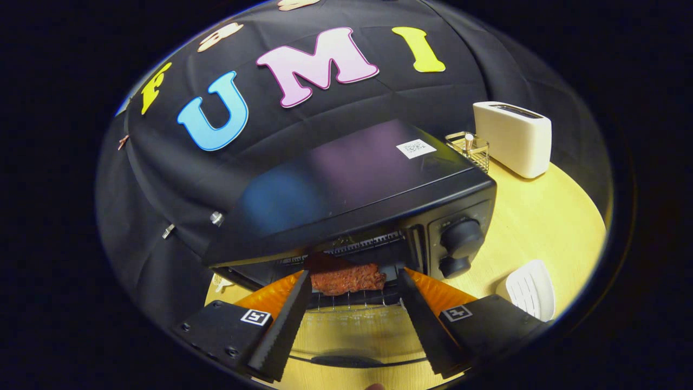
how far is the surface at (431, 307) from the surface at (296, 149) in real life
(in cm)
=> 63.4 centimeters.
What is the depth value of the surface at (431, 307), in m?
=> 0.077 meters.
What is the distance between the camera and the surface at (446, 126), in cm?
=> 55.7 centimeters.
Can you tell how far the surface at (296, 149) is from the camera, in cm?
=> 58.9 centimeters.
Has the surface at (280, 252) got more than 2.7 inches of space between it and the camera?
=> Yes.
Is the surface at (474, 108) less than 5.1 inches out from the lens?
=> No.
